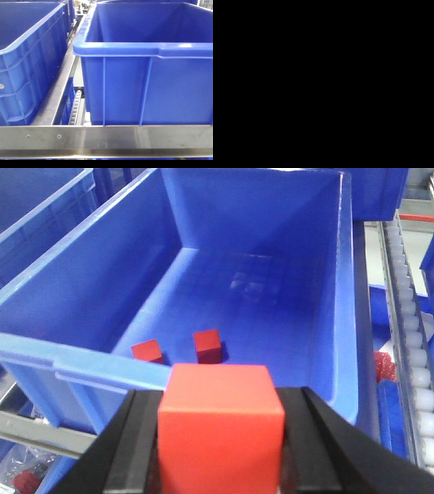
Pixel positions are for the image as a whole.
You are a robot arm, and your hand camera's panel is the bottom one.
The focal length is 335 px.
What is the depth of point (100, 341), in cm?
50.2
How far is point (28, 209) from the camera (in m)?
0.725
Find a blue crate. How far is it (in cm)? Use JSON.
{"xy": [271, 243], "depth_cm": 67.1}
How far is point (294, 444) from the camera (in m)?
0.080
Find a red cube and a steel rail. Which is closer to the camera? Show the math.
Red cube: at (220, 429), depth ≈ 8.5 cm
Steel rail: at (41, 436), depth ≈ 41.8 cm
Compare the depths: 8.5 < 41.8
Closer to the camera: red cube
